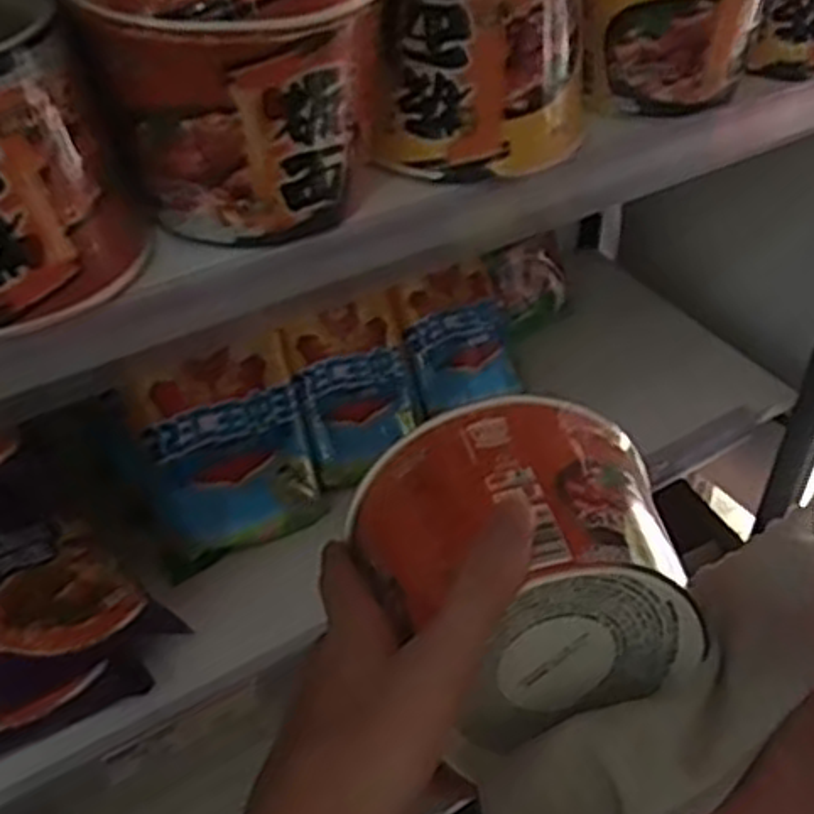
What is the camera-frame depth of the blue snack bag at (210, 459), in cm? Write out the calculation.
Opposite edges: (196, 354), (248, 547)
True size across the line of sight: about 14.3 cm
Apparent size = sqrt((248 - 196)^2 + (547 - 354)^2) = 200 px
Focal length: about 990 px
Depth = focal length * true size / apparent size = 990 * 14.3 / 200 = 70.8 cm
